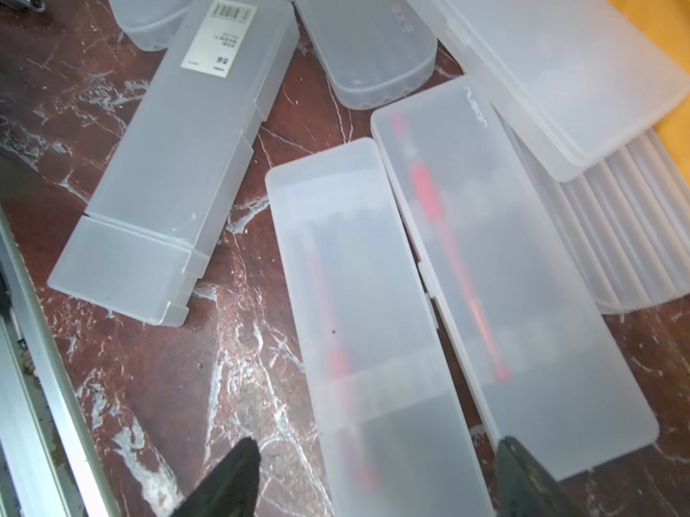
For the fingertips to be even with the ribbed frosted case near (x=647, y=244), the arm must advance 9.4 centimetres.
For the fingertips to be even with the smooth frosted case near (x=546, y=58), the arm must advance 14.1 centimetres.
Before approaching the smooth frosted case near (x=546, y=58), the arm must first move 9.0 centimetres to the right and 10.4 centimetres up.
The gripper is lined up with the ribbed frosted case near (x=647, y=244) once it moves 13.9 centimetres to the right and 2.3 centimetres up.
